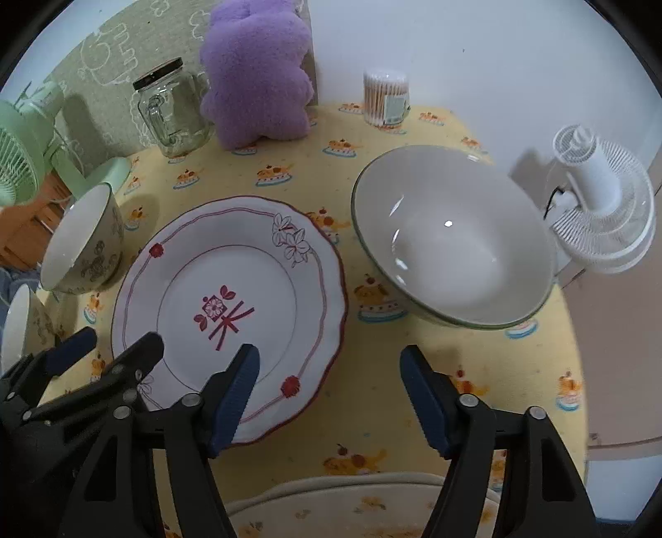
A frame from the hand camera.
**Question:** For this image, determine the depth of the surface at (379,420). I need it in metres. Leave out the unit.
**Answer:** 0.136

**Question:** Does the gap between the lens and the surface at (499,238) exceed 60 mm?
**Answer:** yes

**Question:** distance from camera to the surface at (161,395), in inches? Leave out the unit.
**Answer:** 5.0

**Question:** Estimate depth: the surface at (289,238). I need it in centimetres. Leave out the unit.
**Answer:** 16.9

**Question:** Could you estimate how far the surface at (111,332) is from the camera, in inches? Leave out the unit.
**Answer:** 5.4

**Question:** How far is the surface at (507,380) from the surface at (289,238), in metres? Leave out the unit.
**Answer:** 0.184

